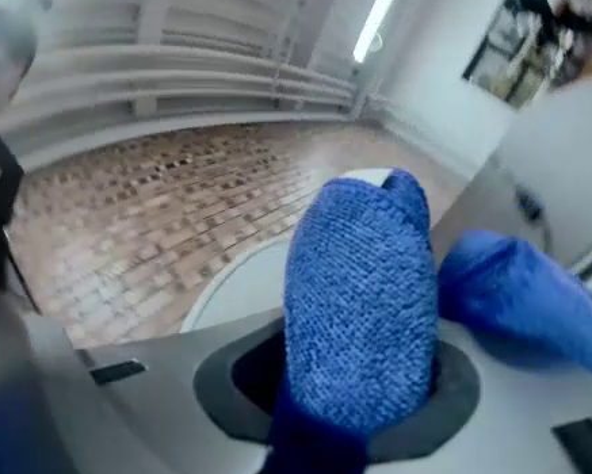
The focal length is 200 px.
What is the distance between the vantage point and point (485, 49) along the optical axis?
4.871 ft

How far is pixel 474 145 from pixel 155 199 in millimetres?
3953

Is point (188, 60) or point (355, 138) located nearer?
point (188, 60)

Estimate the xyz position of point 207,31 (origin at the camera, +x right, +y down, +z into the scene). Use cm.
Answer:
(-87.9, -173.8, 124.1)

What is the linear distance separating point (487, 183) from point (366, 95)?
9.983 ft

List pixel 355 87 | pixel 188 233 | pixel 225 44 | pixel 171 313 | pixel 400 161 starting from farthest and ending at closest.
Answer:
pixel 355 87 > pixel 400 161 > pixel 225 44 > pixel 188 233 > pixel 171 313

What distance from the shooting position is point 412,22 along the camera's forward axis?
1.89m

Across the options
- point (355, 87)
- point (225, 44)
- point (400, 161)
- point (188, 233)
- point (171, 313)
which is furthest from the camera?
point (355, 87)

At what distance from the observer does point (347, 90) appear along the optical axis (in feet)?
8.25

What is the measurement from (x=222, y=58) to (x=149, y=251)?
149.3 centimetres

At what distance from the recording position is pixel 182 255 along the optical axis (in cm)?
73.6

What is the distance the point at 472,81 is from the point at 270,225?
3.82 metres

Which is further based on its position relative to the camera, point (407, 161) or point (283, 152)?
point (407, 161)

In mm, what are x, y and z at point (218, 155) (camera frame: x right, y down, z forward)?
(-499, -498, 1208)

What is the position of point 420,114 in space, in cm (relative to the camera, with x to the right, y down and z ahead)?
(206.2, -205.2, 263.7)

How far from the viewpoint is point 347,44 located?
85.21 inches

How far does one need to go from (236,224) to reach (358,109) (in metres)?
3.01

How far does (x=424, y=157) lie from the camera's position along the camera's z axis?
2.61 metres

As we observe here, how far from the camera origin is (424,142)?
283.5 centimetres

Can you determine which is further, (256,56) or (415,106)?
(415,106)

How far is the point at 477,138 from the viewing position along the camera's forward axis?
7.209 ft

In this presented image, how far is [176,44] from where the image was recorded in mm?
1178

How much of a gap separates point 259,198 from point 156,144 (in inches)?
31.69
